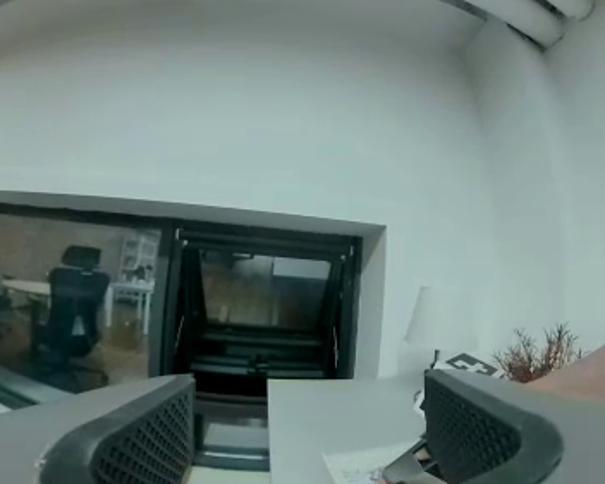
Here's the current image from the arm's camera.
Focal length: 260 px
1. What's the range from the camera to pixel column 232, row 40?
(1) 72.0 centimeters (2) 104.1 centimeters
(2) 104.1 centimeters
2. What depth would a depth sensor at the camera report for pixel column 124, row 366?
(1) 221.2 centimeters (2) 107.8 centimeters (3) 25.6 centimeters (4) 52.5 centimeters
(2) 107.8 centimeters
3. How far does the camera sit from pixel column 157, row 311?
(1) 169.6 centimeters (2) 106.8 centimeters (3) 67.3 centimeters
(2) 106.8 centimeters
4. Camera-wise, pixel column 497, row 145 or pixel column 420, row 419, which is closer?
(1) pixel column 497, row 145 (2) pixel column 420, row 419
(2) pixel column 420, row 419
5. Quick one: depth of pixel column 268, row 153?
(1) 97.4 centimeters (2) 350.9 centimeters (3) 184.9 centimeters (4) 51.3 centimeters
(1) 97.4 centimeters
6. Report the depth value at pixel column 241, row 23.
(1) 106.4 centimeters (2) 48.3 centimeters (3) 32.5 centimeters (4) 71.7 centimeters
(1) 106.4 centimeters
